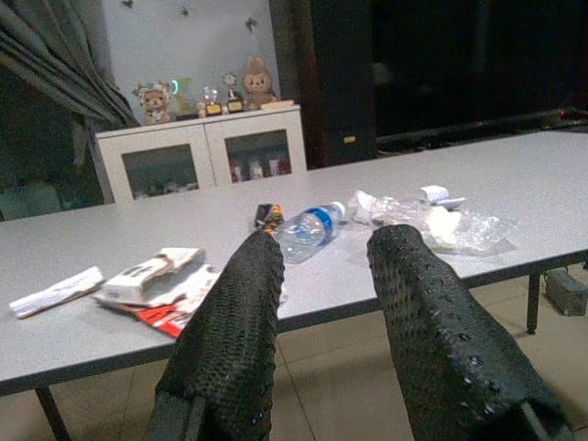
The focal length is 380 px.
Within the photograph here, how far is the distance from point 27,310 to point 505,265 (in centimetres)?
54.9

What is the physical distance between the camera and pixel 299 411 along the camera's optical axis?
116.7cm

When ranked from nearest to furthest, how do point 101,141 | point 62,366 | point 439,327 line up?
point 439,327 → point 62,366 → point 101,141

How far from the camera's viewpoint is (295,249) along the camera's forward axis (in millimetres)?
518

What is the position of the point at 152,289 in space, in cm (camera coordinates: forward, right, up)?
(42.5, -16.1, -8.1)

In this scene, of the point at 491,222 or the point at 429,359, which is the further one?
the point at 491,222

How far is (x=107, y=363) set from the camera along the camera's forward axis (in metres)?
0.35

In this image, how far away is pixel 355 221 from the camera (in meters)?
0.61

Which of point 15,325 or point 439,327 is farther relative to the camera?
point 15,325

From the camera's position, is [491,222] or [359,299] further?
[491,222]

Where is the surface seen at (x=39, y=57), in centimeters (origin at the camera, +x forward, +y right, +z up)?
(142.5, -96.4, 60.4)

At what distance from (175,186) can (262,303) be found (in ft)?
4.72

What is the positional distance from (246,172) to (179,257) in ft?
3.42

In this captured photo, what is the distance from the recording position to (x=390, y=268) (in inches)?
3.41

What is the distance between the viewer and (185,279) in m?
0.46

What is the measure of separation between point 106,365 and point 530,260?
0.45 meters

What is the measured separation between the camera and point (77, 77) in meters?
1.48

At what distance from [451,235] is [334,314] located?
192 mm

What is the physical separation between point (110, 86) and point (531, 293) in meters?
1.76

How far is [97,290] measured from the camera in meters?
0.48

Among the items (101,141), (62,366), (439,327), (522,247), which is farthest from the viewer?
(101,141)

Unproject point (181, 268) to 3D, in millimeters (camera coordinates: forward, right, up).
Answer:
(462, -140, -62)

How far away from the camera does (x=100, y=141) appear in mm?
1295
